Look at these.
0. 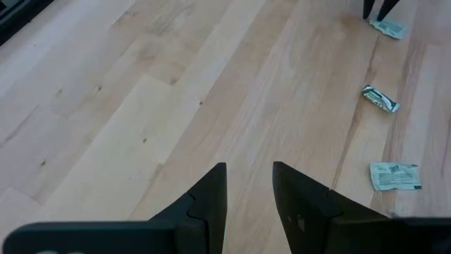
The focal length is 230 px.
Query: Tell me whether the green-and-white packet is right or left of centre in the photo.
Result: right
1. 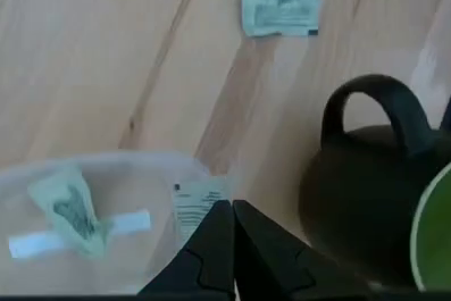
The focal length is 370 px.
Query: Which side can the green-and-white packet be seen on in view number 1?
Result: left
